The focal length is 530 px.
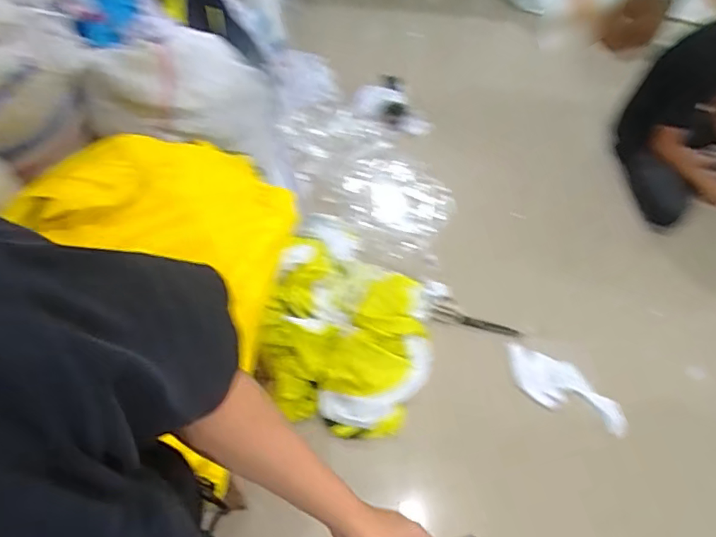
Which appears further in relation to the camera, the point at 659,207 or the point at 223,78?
the point at 659,207

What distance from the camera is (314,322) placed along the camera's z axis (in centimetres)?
152.3

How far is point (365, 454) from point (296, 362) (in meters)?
0.442

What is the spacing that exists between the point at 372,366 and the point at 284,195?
696 millimetres

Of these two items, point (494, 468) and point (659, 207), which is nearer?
point (494, 468)

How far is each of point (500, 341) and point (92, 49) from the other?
132.5 centimetres

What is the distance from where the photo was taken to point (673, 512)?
57.89 inches

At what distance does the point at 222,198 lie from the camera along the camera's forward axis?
936mm

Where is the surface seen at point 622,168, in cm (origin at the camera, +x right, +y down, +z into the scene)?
(106.7, -40.3, 209.1)

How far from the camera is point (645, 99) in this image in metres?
1.939

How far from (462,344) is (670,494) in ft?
2.388

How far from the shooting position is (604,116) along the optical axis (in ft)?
7.062

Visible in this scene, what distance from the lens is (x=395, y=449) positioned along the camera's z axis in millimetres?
1689

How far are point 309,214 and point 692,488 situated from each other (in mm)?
1454

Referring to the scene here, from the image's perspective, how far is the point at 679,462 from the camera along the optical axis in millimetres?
1548

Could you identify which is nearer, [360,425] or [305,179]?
[360,425]

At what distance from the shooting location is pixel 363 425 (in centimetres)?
145.6

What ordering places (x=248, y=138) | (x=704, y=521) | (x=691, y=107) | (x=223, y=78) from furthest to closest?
(x=691, y=107), (x=704, y=521), (x=248, y=138), (x=223, y=78)

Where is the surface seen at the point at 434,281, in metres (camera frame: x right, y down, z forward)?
(0.254, 0.044, 1.749)

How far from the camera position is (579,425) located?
1.552 m

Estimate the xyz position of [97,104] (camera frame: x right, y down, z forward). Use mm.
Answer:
(-532, -334, 1105)

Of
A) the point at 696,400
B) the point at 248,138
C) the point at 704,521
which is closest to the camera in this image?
the point at 248,138

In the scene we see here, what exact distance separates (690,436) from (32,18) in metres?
1.905
